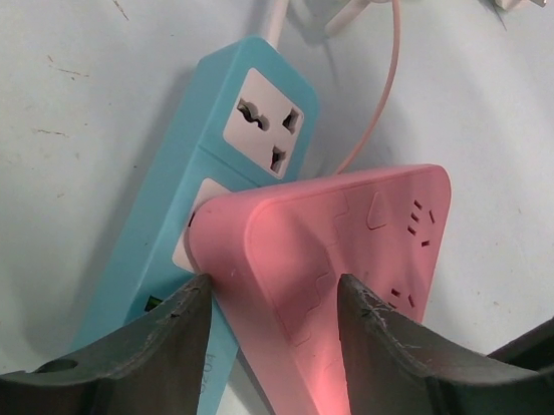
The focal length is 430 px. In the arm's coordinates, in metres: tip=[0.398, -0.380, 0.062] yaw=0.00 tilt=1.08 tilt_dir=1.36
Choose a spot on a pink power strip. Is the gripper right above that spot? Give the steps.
Pink power strip: pixel (284, 236)
Spot straight below the gripper: (272, 286)
Offset right in the image: about -0.002 m
Offset up in the image: about 0.015 m
Image right, in the arm's axes = (cos(yaw), sin(yaw)) = (cos(0.00), sin(0.00)) = (1.000, 0.000)
Image up, in the arm's axes = (-sin(yaw), cos(yaw)) = (0.000, 1.000)
Move = offset right * image right + offset up * image up = -0.002 * (1.000, 0.000) + 0.015 * (0.000, 1.000) = (-0.002, 0.015) m
Goal = tip + move = (0.398, -0.380) + (-0.002, 0.015) = (0.396, -0.365) m
Distance to move = sqrt((-0.002)^2 + 0.015^2) = 0.015 m
Lined up (within 0.02 m)? 0.015 < 0.02, so yes
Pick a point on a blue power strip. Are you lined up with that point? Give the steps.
Blue power strip: pixel (198, 159)
Spot straight below the gripper: (272, 286)
Offset right in the image: about -0.027 m
Offset up in the image: about 0.043 m
Image right, in the arm's axes = (cos(yaw), sin(yaw)) = (cos(0.00), sin(0.00)) = (1.000, 0.000)
Image up, in the arm's axes = (-sin(yaw), cos(yaw)) = (0.000, 1.000)
Move = offset right * image right + offset up * image up = -0.027 * (1.000, 0.000) + 0.043 * (0.000, 1.000) = (-0.027, 0.043) m
Goal = tip + move = (0.398, -0.380) + (-0.027, 0.043) = (0.371, -0.337) m
Distance to move = sqrt((-0.027)^2 + 0.043^2) = 0.051 m
Lined up (within 0.02 m)? 0.051 >= 0.02, so no
